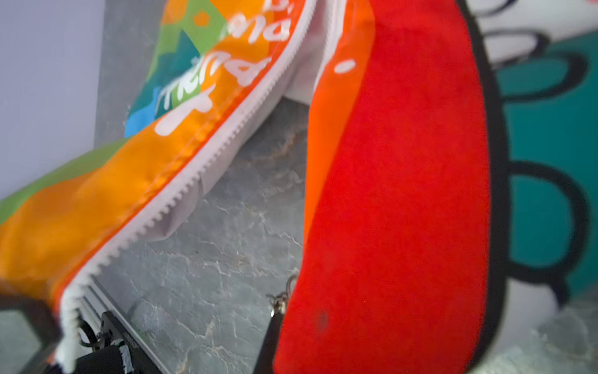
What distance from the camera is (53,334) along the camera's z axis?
0.082 meters

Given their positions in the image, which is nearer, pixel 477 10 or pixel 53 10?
pixel 477 10

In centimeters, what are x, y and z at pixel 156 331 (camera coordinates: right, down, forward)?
(-18.8, 17.7, 35.5)

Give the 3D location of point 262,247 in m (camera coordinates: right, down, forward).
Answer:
(-0.032, 0.049, 0.239)

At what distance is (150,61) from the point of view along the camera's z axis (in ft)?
1.233

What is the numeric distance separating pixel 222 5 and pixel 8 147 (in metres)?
0.526

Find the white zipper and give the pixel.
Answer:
(165, 209)

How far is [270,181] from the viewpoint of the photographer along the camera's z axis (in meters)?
0.233

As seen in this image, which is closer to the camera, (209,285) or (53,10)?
(209,285)

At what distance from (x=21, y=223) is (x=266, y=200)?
0.161m

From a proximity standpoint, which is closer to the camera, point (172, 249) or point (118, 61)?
point (172, 249)

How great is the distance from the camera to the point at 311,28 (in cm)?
16.9

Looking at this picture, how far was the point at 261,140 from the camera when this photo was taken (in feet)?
0.787

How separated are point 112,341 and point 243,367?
0.977 feet

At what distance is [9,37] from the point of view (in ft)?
1.472

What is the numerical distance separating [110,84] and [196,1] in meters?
0.332

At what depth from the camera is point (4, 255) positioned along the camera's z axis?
8.7 cm

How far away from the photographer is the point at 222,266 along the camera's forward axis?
0.272 meters
